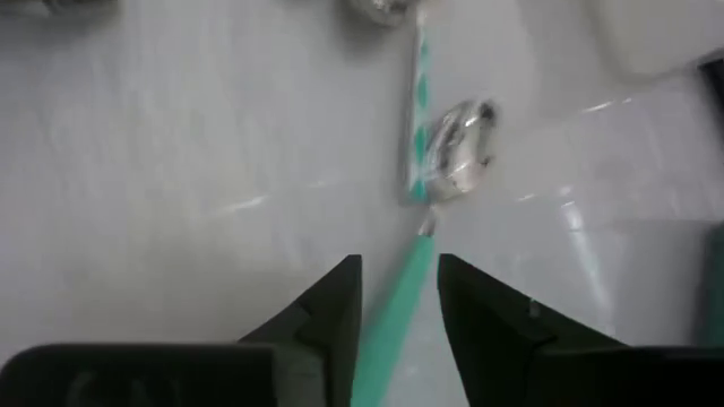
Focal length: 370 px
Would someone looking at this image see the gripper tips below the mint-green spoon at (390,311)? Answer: no
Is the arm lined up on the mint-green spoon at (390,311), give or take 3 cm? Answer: no
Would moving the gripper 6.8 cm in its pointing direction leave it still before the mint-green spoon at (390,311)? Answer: no
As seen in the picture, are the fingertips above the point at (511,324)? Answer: yes
